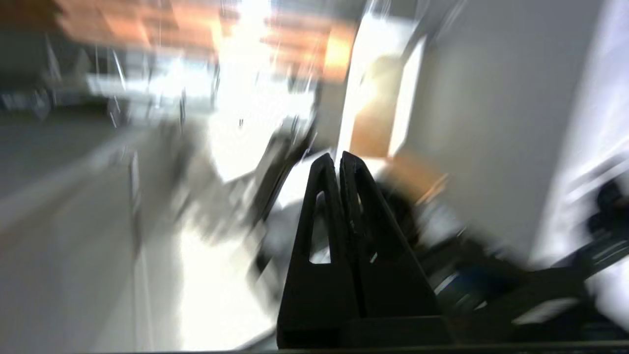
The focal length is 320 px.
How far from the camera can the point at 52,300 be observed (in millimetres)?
257

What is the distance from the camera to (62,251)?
0.923ft

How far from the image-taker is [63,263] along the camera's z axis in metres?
0.279

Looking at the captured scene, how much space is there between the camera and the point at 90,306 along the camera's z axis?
309 millimetres
